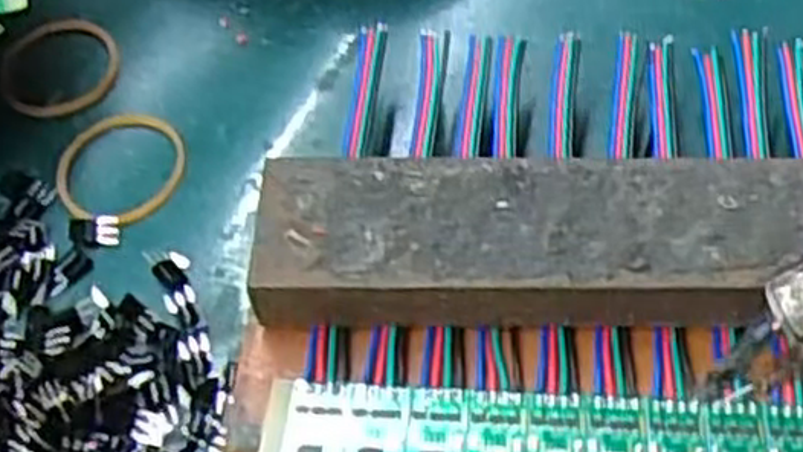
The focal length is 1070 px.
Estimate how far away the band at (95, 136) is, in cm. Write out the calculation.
Edge pixels: (55, 170), (186, 170)
Physical size: about 3.3 cm
Size in the image = 186 - 55 = 131 px
Distance from the camera = focal length * physical size / size in the image = 1070 * 3.3 / 131 = 27.0 cm
